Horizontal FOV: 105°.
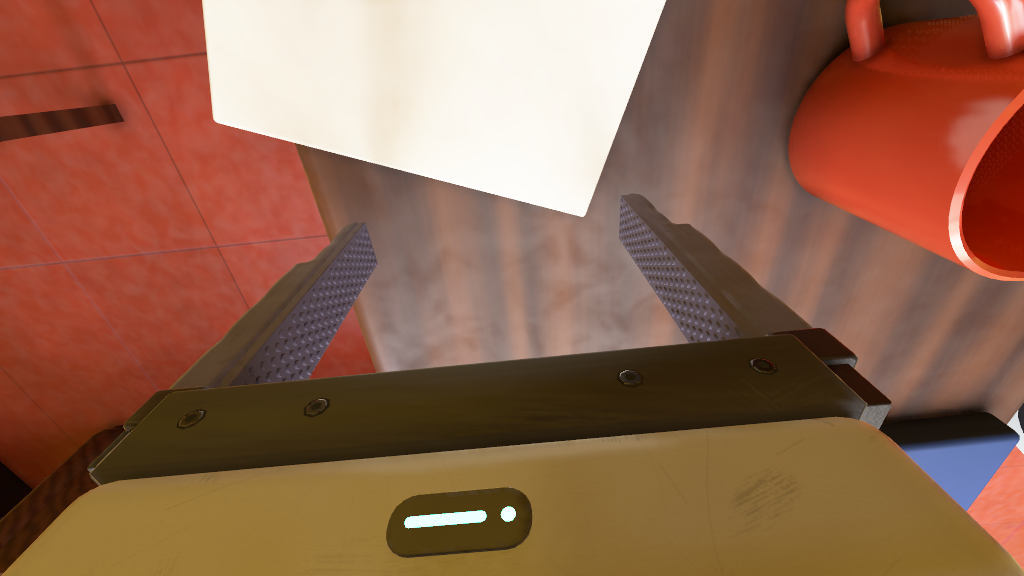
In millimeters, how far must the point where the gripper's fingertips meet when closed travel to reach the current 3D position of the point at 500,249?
37

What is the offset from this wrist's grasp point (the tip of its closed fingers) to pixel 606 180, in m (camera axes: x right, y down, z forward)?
(0.062, -0.031, 0.017)

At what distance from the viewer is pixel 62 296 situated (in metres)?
1.101

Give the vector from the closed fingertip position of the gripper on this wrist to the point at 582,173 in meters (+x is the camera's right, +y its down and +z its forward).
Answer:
(0.047, -0.032, 0.010)

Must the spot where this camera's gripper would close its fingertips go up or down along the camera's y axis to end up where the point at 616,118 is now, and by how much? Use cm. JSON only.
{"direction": "up", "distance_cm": 5.7}

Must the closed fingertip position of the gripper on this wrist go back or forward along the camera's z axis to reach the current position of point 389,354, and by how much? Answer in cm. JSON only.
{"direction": "forward", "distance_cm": 7.5}

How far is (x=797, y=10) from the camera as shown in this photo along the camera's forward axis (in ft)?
0.608

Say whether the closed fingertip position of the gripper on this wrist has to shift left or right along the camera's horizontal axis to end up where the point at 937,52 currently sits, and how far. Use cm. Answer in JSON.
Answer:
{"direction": "right", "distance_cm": 16.7}

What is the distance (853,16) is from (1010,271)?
0.381ft

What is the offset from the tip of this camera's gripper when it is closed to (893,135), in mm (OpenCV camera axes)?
(155, -29, -54)

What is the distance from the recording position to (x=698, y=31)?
0.188 m

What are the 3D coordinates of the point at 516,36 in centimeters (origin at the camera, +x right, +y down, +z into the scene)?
(0.2, -11.6, 18.4)

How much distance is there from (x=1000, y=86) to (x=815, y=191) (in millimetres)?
89

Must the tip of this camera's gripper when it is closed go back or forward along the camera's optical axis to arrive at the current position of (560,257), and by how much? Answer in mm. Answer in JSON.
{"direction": "forward", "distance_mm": 40}

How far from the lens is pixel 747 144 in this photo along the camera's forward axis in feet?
0.705

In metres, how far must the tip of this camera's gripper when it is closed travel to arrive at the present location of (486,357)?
0.112

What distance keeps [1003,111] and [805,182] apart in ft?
0.306

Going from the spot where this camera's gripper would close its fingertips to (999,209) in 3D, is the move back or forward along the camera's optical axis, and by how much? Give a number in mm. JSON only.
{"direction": "back", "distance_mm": 30}

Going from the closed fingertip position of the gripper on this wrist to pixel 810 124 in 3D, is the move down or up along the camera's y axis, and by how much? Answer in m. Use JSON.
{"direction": "up", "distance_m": 0.050}

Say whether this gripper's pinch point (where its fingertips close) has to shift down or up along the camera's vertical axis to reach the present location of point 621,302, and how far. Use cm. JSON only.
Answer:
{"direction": "down", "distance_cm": 4.0}
